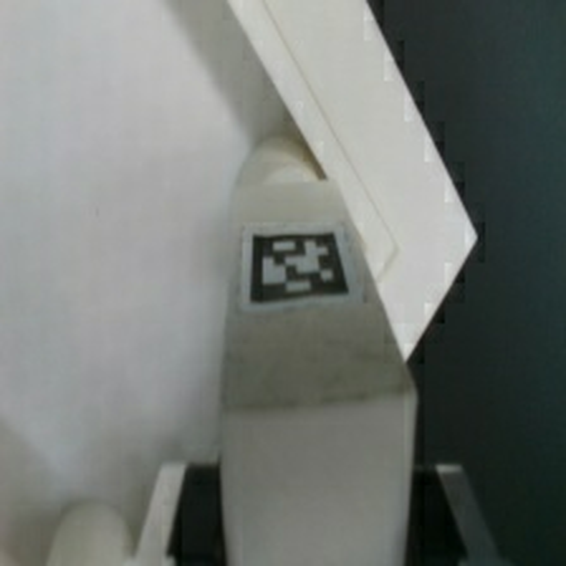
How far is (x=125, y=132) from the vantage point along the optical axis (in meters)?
0.139

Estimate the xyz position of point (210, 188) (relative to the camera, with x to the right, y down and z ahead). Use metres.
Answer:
(-0.028, -0.019, 0.147)

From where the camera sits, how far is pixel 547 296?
7.10 inches

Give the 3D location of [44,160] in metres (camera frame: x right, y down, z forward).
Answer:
(-0.083, -0.023, 0.137)

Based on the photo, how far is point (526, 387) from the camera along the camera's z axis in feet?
0.624

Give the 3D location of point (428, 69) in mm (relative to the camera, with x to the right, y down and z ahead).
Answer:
(53, -44, 150)

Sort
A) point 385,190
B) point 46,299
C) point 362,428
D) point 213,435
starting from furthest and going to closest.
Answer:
point 213,435 → point 46,299 → point 385,190 → point 362,428

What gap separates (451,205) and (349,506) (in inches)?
3.39

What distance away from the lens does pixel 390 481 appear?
65 mm

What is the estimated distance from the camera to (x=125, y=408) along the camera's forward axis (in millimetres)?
161

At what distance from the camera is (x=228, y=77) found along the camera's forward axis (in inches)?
5.49

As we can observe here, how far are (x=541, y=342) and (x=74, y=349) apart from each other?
202 mm

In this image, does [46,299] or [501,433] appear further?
[501,433]

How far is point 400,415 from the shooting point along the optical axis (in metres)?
0.063

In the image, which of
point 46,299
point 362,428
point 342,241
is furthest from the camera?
point 46,299

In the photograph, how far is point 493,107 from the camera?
15.7 cm

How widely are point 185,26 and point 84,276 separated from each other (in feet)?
0.209

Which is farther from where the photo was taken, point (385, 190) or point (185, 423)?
point (185, 423)

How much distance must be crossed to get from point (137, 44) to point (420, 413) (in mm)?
145

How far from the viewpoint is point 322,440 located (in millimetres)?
63

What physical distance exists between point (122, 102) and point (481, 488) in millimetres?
190

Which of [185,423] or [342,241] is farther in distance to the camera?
[185,423]
